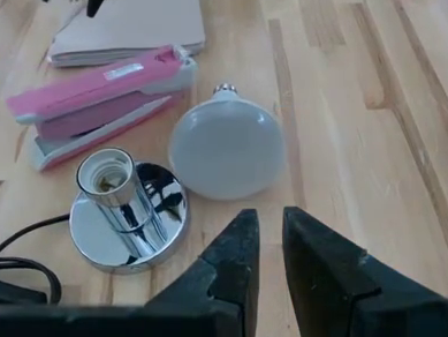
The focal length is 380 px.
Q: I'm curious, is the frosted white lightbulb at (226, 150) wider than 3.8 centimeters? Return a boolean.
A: True
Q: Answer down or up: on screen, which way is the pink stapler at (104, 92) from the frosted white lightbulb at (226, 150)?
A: Up
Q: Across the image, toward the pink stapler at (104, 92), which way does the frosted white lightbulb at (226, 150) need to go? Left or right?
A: Left
